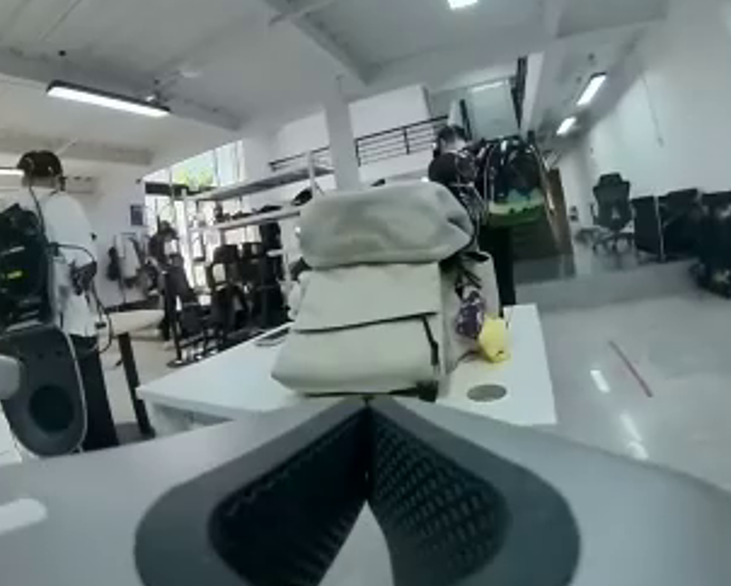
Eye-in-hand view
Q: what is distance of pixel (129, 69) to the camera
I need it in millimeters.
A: 2574 mm
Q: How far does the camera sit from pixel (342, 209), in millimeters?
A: 593 mm
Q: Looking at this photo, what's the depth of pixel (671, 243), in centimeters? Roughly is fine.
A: 294 cm
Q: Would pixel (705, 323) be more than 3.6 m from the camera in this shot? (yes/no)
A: No
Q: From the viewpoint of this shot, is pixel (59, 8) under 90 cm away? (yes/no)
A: No
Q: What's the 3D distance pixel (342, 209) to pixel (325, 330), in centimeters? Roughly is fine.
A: 20 cm
